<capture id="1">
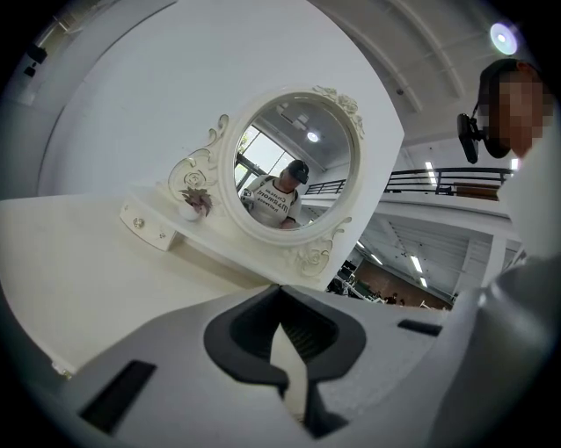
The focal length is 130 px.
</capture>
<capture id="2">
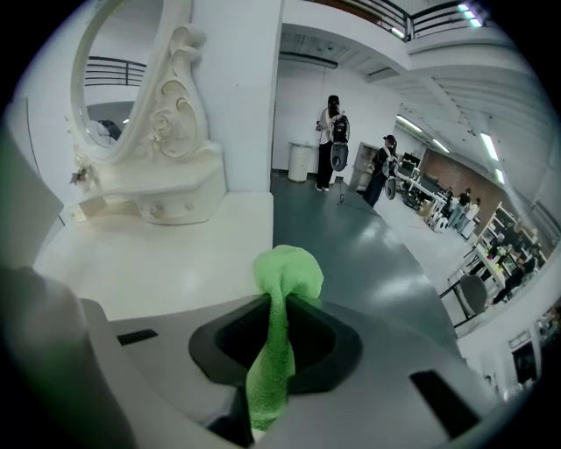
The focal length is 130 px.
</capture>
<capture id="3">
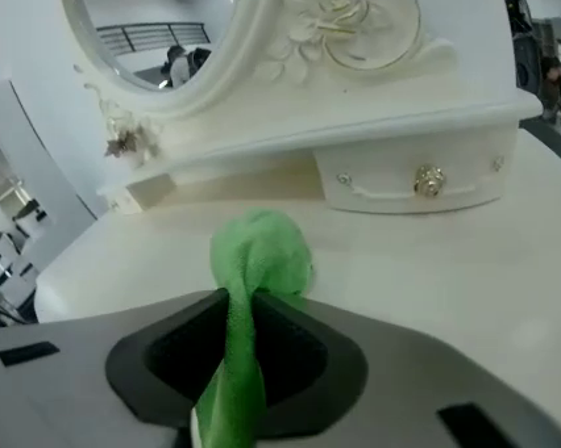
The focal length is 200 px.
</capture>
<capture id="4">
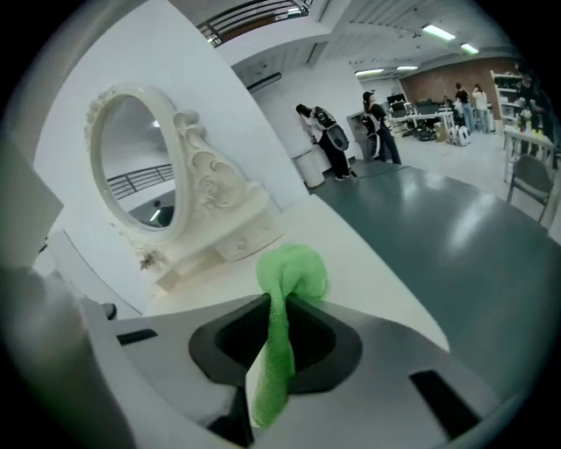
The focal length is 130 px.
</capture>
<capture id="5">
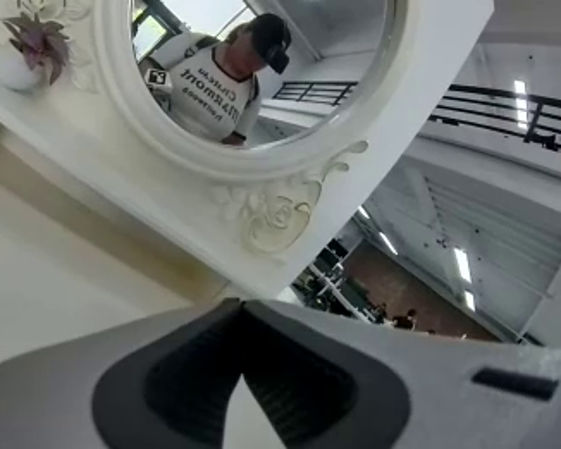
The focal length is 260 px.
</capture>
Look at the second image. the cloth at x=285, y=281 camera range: 10.9 cm.
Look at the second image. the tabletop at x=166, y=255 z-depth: 17.6 cm.
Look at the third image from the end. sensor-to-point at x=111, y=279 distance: 22.9 cm.
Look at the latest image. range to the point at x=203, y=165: 37.5 cm.
